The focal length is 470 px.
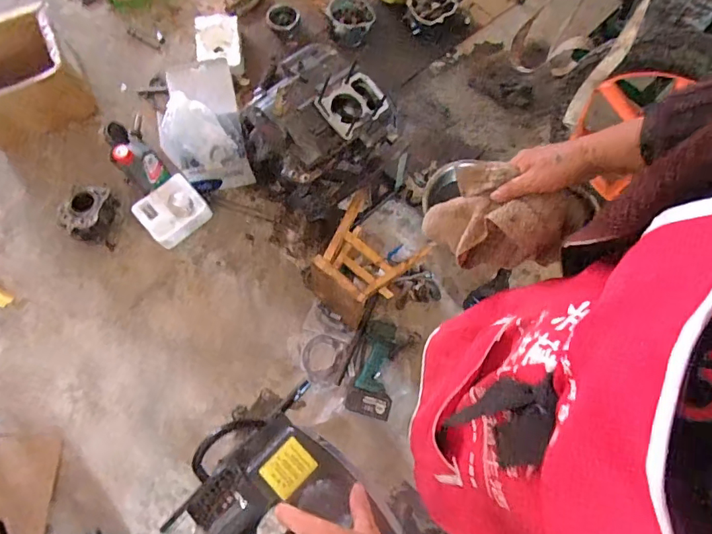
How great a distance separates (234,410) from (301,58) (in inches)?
36.29

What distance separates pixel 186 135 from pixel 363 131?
0.547m

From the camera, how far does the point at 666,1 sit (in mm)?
989

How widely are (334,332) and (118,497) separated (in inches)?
27.21

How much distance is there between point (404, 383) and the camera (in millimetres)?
1285

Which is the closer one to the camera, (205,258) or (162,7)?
(205,258)

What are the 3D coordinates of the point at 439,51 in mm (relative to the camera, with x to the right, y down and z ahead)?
(309, -796, 1735)

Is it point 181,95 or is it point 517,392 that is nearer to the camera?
point 517,392

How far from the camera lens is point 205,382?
1.331m

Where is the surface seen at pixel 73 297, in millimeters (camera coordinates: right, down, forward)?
(-814, 86, 1386)

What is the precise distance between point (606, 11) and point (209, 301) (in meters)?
1.522

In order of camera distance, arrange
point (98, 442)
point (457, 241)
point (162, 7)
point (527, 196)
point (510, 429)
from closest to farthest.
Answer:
point (510, 429) → point (527, 196) → point (457, 241) → point (98, 442) → point (162, 7)

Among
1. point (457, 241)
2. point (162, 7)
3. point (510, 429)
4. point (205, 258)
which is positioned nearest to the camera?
point (510, 429)

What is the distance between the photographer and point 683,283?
231 mm

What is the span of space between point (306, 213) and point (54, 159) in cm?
87.0

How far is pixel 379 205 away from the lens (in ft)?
4.799

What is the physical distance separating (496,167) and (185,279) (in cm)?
111.4

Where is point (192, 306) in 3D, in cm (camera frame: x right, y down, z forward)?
(-48.4, 11.7, 142.0)

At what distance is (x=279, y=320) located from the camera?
1.364 metres

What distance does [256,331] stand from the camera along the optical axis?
1.371 m

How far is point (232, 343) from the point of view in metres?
1.372

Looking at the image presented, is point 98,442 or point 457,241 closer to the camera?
point 457,241

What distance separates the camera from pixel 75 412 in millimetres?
1293
